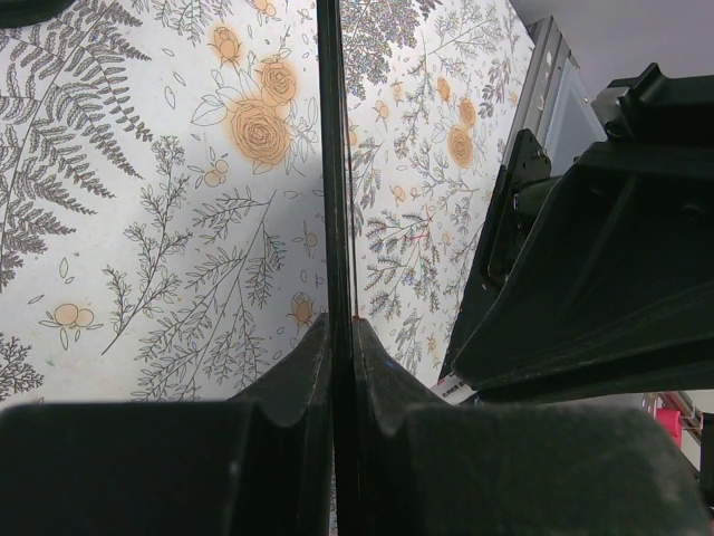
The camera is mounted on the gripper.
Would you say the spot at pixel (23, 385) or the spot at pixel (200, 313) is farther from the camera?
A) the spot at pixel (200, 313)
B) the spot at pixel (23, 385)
A
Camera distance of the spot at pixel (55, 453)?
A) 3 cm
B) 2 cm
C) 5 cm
A
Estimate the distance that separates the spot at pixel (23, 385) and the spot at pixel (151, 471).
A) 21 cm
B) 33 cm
A
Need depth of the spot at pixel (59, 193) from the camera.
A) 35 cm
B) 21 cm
B
